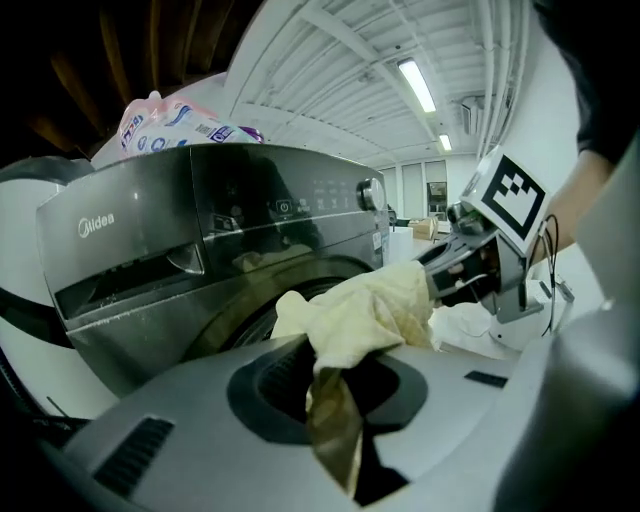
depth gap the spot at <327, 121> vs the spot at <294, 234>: 221.7 cm
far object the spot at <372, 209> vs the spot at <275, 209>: The spot at <372, 209>
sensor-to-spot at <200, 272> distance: 11.1 cm
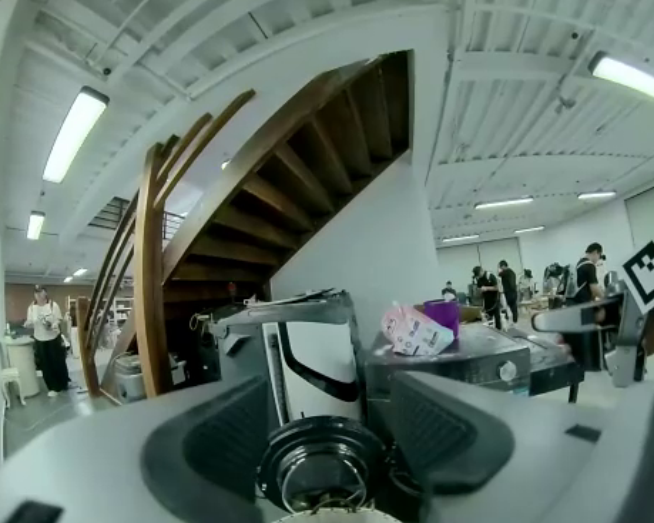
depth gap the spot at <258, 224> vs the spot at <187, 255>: 40.8 cm
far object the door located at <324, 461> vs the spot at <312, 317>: The spot at <312, 317>
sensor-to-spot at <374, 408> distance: 66.9 cm
